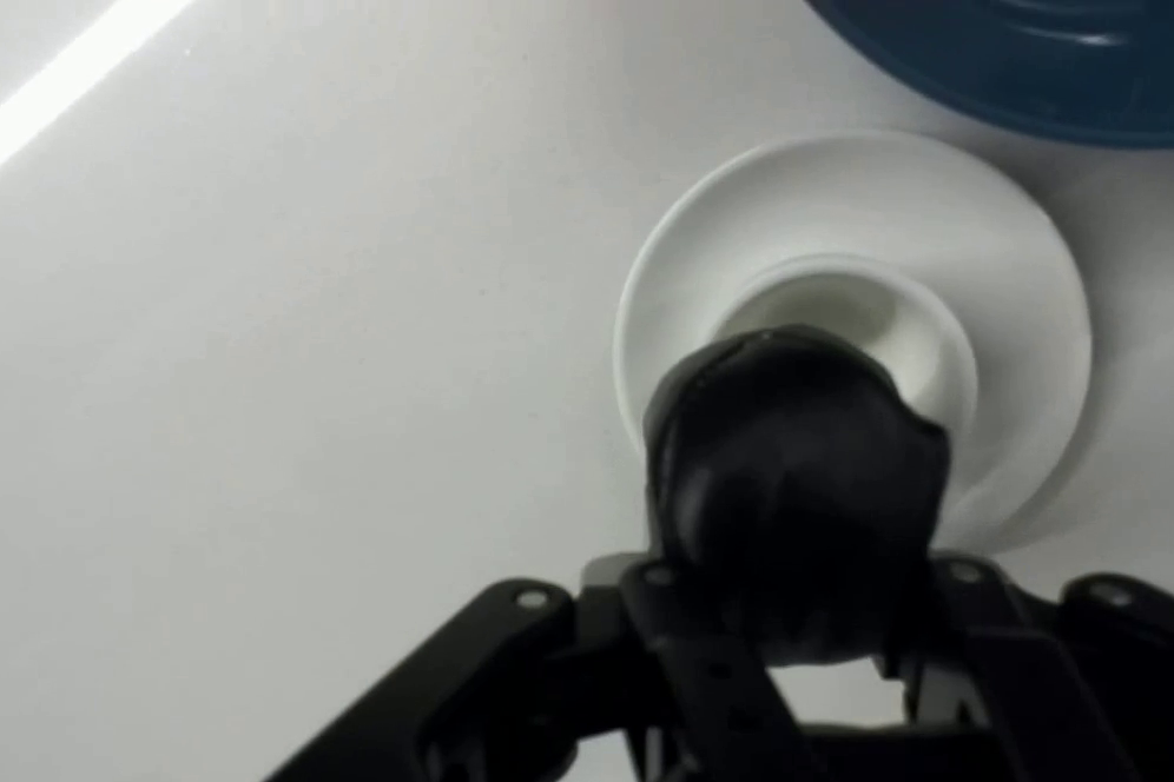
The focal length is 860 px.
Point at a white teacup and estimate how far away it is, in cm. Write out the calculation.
Location: (842, 292)
Edges: (747, 284), (977, 377)
Span in pixels = sqrt((977 - 747)^2 + (377 - 284)^2) = 248 px
Physical span: about 6.2 cm
Distance from the camera = focal length * physical span / span in pixels = 860 * 6.2 / 248 = 21.5 cm
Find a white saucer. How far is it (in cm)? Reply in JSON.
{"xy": [883, 196], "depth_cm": 21.4}
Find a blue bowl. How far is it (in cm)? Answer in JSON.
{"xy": [1093, 72], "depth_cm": 19.6}
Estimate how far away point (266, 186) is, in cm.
27.1
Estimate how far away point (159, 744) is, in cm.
36.8
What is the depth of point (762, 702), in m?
0.092
